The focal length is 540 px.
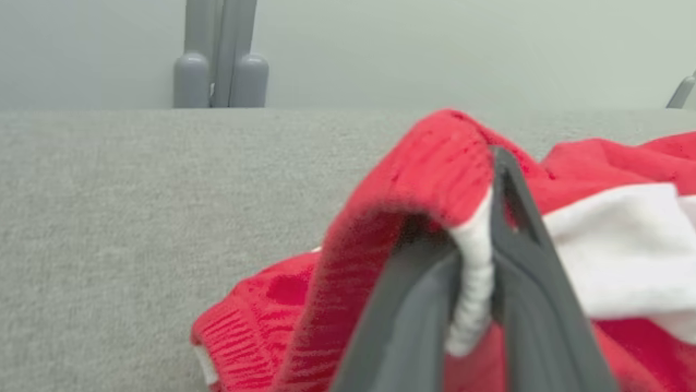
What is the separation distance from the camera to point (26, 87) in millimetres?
629

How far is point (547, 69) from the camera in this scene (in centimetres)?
85.5

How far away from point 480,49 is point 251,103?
13.72 inches

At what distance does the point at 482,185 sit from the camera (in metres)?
0.081

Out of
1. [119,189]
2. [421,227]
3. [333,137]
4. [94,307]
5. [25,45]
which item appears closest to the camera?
[421,227]

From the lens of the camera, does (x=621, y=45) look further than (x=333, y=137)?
Yes

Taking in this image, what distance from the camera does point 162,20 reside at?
0.621 meters

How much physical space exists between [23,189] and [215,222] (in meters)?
0.090

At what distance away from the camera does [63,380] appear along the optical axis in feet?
0.710

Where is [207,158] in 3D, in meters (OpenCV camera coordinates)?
(-0.079, -0.023, 0.329)

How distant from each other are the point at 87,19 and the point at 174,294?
0.461 metres

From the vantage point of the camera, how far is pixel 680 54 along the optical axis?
943mm

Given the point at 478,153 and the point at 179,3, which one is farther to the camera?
the point at 179,3

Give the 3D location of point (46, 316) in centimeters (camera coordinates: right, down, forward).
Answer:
(-11.5, 4.5, 23.4)

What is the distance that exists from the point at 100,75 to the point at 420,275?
65.6cm

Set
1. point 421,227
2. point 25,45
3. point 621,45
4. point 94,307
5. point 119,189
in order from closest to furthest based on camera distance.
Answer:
point 421,227 < point 94,307 < point 119,189 < point 25,45 < point 621,45

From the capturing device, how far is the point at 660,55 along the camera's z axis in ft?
3.041

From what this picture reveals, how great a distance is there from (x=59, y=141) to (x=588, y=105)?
35.35 inches

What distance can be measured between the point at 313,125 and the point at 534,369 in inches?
13.18

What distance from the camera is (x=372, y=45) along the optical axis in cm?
72.4

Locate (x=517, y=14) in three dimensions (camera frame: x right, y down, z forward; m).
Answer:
(0.258, -0.276, 0.759)

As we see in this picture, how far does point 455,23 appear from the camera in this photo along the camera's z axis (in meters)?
0.739

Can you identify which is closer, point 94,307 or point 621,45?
point 94,307
